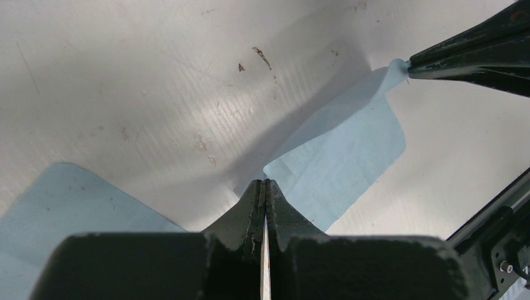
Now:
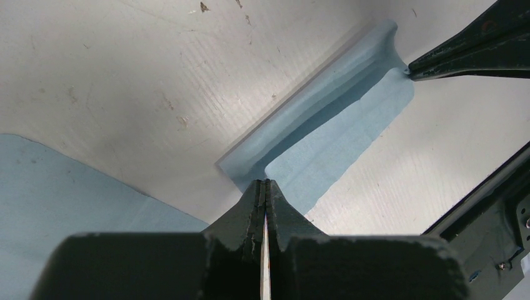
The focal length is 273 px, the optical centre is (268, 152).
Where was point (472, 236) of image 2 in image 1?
hidden
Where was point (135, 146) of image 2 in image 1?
[170, 179]
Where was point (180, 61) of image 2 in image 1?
[217, 110]
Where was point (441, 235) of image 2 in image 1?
hidden
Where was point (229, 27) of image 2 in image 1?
[259, 85]
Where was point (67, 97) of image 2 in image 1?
[121, 134]
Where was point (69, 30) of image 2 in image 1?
[131, 80]
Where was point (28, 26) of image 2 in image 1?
[100, 76]
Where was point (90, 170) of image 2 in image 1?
[130, 199]
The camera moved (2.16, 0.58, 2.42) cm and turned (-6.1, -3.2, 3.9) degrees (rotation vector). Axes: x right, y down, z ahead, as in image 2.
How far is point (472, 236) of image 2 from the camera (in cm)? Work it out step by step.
Same point in image 1: hidden, so can't triangulate
Depth ≈ 26.5 cm
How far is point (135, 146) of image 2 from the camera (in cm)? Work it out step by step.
Same point in image 1: (170, 179)
Lens distortion: small
Corrected for the turn = (170, 179) rotated by (6.1, 3.2, -3.9) degrees = (188, 156)
Disparity in x = 188 - 135 = 53 px
Pixels from centre = 188 - 268 = -80 px
Depth = (focal length · move right - pixels from centre · move ahead) / disparity = (273 · 2.16 - (-80) · 2.42) / 53 = (589.68 - (-193.6)) / 53 = 783.28 / 53 = 14.8 cm
